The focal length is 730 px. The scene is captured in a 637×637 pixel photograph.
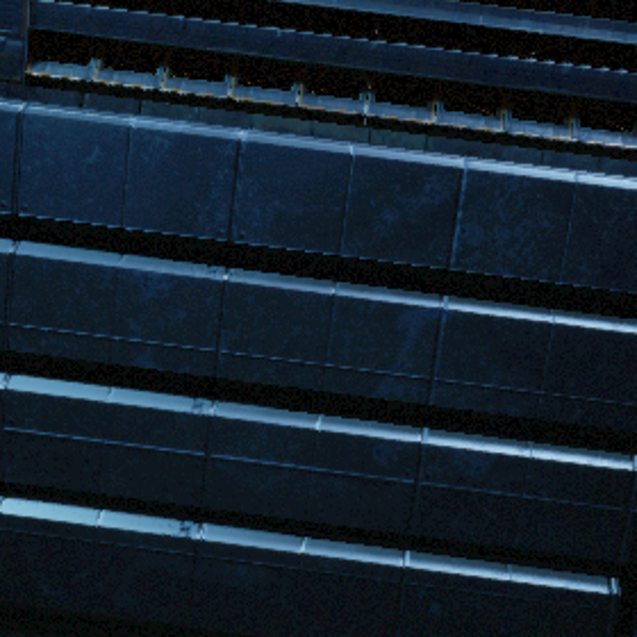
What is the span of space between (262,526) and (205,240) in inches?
84.2

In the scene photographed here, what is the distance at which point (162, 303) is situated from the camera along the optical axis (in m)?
5.08

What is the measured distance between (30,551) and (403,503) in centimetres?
274

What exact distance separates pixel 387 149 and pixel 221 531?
2.95m

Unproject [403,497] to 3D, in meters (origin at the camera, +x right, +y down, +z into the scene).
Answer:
(0.61, 1.28, 5.10)

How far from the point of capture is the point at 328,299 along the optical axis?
503cm

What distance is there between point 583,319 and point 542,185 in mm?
957

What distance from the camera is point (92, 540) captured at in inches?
206

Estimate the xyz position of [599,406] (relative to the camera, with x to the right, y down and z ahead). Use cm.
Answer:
(195, 62, 499)

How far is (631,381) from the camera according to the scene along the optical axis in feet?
16.3

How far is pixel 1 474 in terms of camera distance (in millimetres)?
5217

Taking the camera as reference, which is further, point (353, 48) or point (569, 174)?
point (353, 48)

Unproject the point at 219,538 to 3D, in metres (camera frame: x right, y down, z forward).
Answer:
(-0.72, 1.60, 5.20)

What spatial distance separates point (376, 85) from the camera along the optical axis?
5.47 m

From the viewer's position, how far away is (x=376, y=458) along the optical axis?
509 cm

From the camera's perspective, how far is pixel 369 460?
200 inches

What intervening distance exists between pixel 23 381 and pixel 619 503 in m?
4.33

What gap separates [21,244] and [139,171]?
100 cm

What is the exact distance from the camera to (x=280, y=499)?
202 inches

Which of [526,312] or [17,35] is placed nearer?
[526,312]
